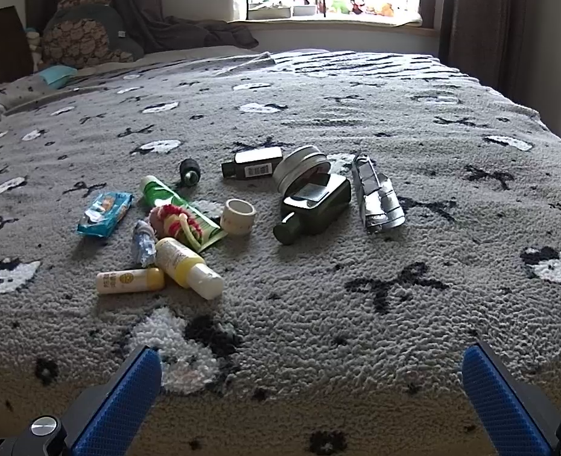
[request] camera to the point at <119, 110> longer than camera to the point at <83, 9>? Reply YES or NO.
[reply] NO
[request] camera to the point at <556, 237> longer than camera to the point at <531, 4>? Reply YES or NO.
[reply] NO
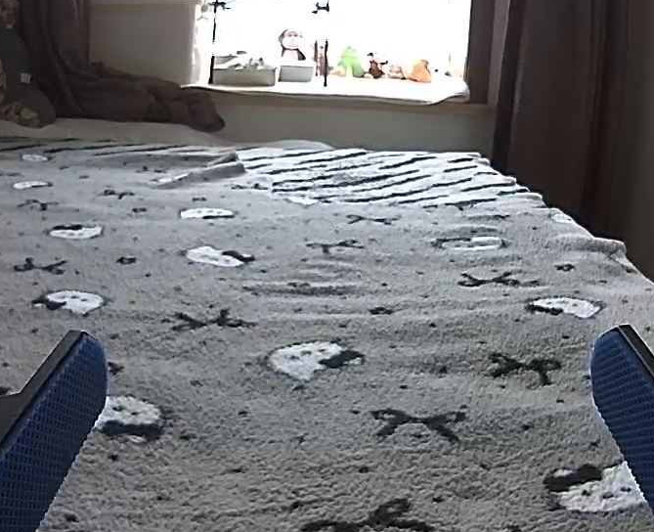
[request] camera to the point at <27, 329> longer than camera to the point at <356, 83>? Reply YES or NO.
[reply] NO
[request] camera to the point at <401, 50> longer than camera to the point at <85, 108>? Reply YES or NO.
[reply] YES
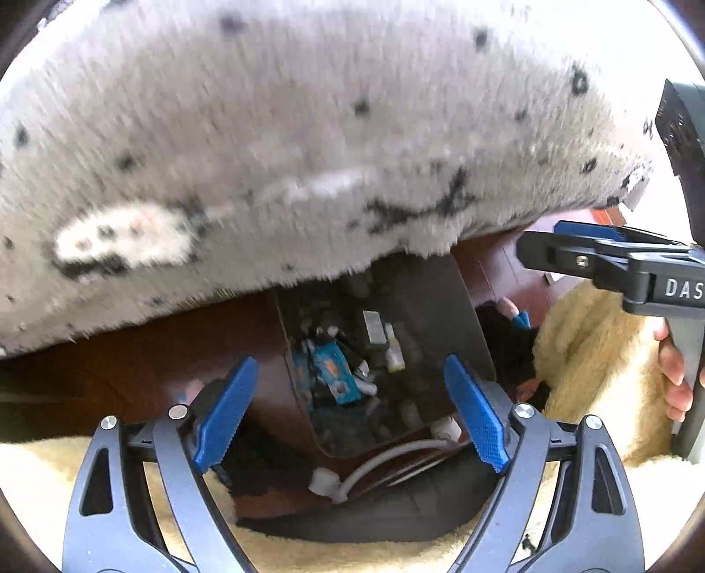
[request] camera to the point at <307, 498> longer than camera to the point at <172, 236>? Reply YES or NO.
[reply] YES
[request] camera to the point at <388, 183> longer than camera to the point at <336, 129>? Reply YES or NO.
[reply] YES
